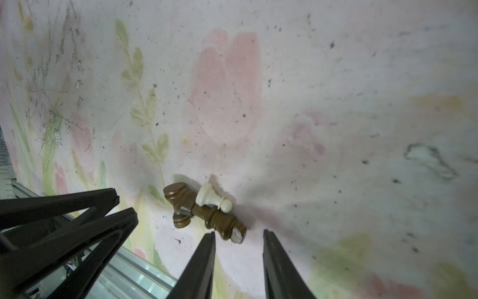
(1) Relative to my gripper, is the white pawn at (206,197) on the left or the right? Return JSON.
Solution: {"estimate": "left"}
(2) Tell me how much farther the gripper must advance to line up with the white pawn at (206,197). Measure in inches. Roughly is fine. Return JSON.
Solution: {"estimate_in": 1}
